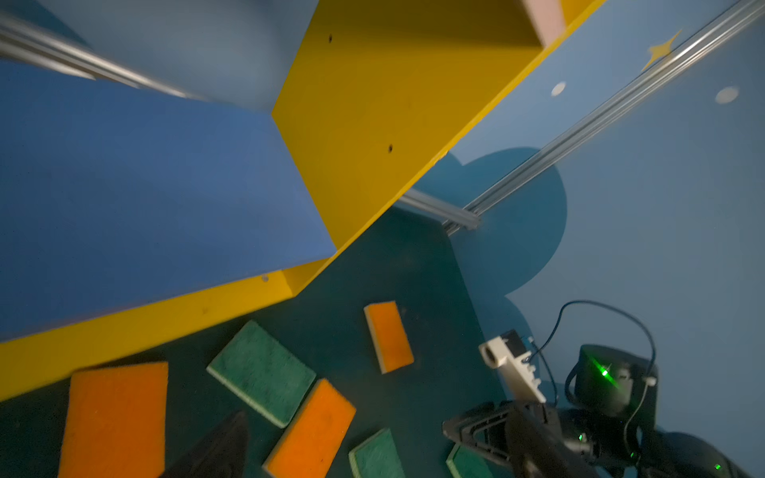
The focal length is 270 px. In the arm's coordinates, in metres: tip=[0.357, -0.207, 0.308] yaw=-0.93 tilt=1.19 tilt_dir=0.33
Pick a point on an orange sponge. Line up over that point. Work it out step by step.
Orange sponge: at (112, 445)
Where the gripper would land: (242, 447)
Error right in the picture ≈ -0.076 m
Error up in the picture ≈ 0.005 m
Picture right, in the arm's axes = (cos(yaw), sin(yaw)) = (cos(-0.93), sin(-0.93)) = (0.598, -0.802)
Picture up, in the arm's axes = (-sin(yaw), cos(yaw)) = (0.802, 0.598)
Move = error right × picture right + error up × picture up = -0.076 × (0.598, -0.802) + 0.005 × (0.802, 0.598) = (-0.041, 0.064) m
Target = tip + move = (0.357, -0.207) + (-0.041, 0.064) = (0.316, -0.143) m
Length of the move = √((-0.041)² + 0.064²) = 0.076 m
Lined up to begin with (within 0.02 m)? 0.076 ≥ 0.02, so no
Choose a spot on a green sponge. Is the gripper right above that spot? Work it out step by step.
Green sponge: at (256, 367)
Where the gripper would land: (242, 447)
Error right in the picture ≈ 0.028 m
Error up in the picture ≈ 0.085 m
Picture right, in the arm's axes = (cos(yaw), sin(yaw)) = (cos(-0.93), sin(-0.93)) = (0.598, -0.802)
Picture up, in the arm's axes = (-sin(yaw), cos(yaw)) = (0.802, 0.598)
Move = error right × picture right + error up × picture up = 0.028 × (0.598, -0.802) + 0.085 × (0.802, 0.598) = (0.085, 0.028) m
Target = tip + move = (0.357, -0.207) + (0.085, 0.028) = (0.442, -0.179) m
Length of the move = √(0.085² + 0.028²) = 0.089 m
Lined up (within 0.02 m)? 0.089 ≥ 0.02, so no
